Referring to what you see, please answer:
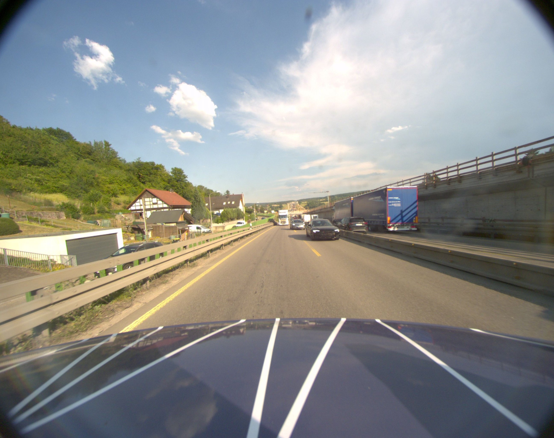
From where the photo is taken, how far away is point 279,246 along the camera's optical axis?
11666 millimetres

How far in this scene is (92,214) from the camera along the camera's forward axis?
33055mm

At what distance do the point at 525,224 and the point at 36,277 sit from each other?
1174 inches

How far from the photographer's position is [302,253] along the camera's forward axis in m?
9.08

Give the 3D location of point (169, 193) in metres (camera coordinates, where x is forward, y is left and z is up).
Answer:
(48.17, 26.87, 6.78)

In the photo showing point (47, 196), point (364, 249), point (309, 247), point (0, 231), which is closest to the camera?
point (364, 249)

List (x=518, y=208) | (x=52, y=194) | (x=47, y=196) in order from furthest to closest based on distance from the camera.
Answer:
1. (x=52, y=194)
2. (x=47, y=196)
3. (x=518, y=208)

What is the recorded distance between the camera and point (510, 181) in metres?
13.1

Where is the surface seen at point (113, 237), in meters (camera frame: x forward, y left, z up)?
(17.74, 15.04, -1.47)

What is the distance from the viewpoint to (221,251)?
1050cm

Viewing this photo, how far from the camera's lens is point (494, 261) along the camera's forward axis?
259 inches

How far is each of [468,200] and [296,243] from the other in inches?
656

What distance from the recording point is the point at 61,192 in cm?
3868

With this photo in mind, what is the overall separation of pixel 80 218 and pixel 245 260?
122ft

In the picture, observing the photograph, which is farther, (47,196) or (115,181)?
(115,181)

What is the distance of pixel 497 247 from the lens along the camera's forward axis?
365 inches

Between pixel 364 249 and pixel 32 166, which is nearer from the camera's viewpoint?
pixel 364 249

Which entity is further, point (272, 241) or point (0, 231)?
point (0, 231)

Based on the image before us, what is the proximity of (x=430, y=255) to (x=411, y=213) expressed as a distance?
452 inches

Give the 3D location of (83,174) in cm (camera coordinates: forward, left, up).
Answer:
(4258, 4258, 1024)

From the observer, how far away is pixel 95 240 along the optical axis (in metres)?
16.2

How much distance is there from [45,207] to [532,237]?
49476 mm

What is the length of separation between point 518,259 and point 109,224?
4104 cm
